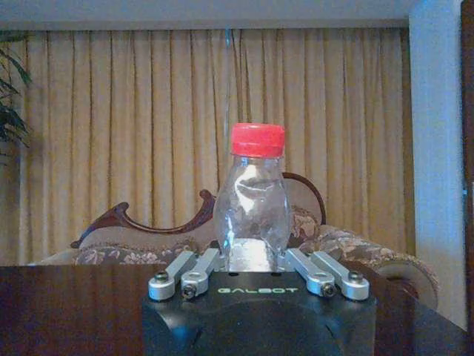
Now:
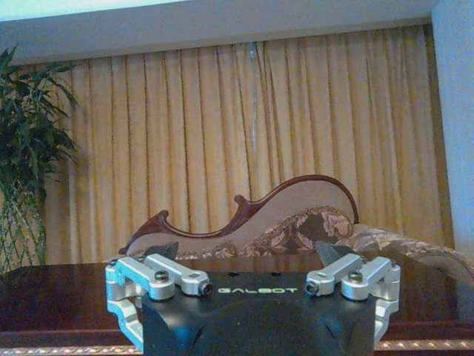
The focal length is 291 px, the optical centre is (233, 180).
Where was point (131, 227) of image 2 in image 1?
[89, 218]
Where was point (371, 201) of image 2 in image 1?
[339, 201]
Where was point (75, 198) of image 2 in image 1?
[27, 184]
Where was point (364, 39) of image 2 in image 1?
[342, 37]
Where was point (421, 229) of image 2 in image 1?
[385, 231]
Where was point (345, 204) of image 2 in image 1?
[313, 204]
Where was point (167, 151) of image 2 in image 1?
[131, 139]
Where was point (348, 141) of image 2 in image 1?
[320, 140]
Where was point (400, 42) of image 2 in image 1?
[377, 43]
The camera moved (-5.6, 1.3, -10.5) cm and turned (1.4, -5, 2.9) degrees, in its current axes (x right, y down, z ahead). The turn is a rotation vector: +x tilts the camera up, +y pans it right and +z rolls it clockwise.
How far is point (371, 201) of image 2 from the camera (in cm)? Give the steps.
In image 1: (339, 201)
Lens distortion: small
With the camera's turn undone = (339, 201) rotated by (-1.4, 5, -2.9) degrees = (370, 203)
Parallax in y = 203 - 201 = 2 px, too small to triangulate
Depth ≈ 254.6 cm
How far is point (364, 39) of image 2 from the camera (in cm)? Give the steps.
In image 1: (342, 37)
Lens distortion: small
With the camera's turn undone = (342, 37) rotated by (-1.4, 5, -2.9) degrees = (363, 35)
Parallax in y = 35 - 39 = -4 px, too small to triangulate
Depth ≈ 259.3 cm
